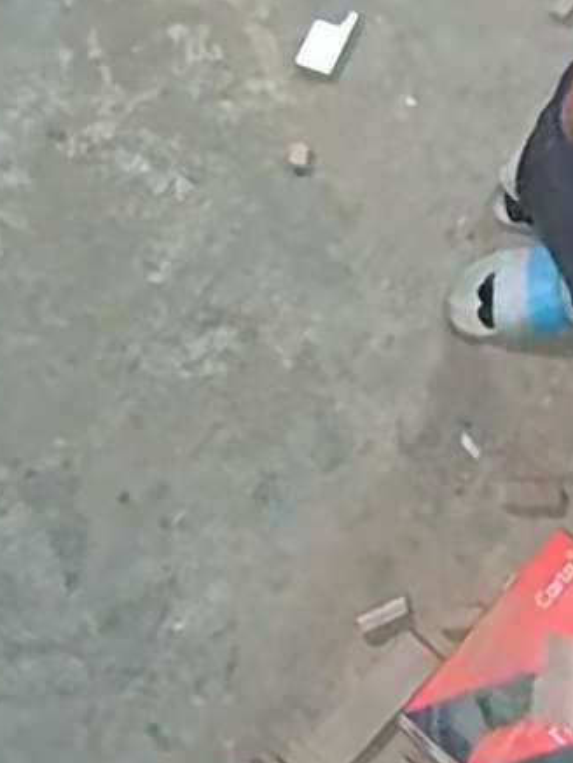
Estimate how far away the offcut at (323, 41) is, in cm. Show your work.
Edges: (352, 11), (319, 78)
Actual span ≈ 9.7 cm
Span in the image = √((352 - 319)² + (78 - 11)²) = 75 px
Focal length ≈ 1160 px
Distance = focal length × actual span / span in the image = 1160 × 9.7 / 75 = 150.0 cm
